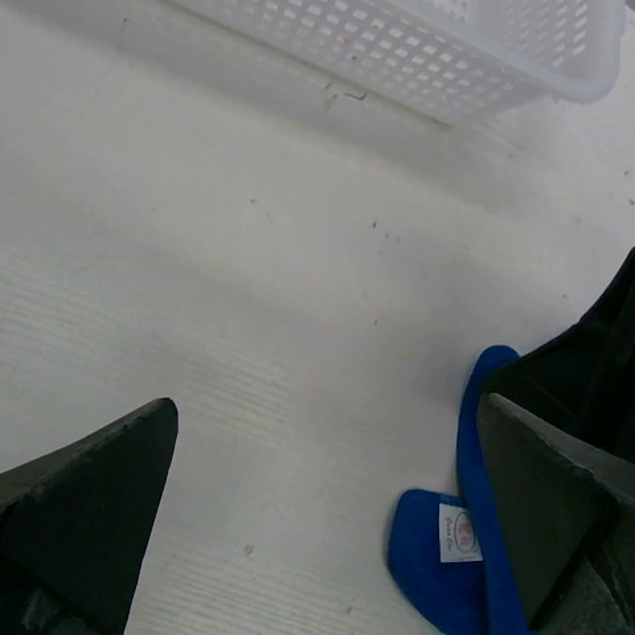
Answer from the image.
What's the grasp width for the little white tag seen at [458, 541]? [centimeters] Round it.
2
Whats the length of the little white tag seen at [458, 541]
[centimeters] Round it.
3
